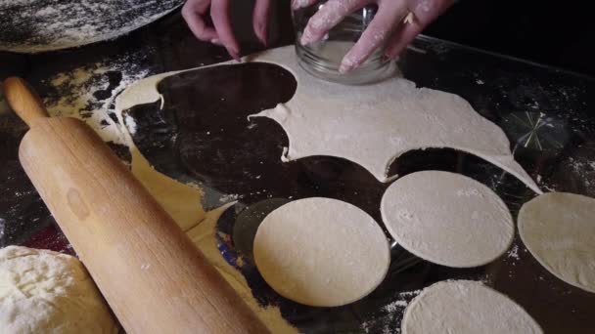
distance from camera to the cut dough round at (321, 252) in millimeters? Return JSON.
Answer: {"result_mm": 417}
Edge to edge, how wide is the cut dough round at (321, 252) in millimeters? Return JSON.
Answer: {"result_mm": 90}
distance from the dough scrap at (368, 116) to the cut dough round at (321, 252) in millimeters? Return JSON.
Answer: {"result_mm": 144}
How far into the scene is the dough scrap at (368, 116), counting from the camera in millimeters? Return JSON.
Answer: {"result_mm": 514}
